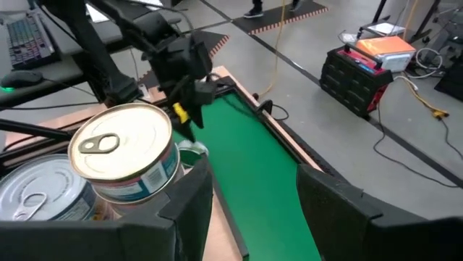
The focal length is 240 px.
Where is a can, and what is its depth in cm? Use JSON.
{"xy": [123, 152], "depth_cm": 19.7}
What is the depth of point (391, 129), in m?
2.00
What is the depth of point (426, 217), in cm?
147.0
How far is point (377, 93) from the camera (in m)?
1.93
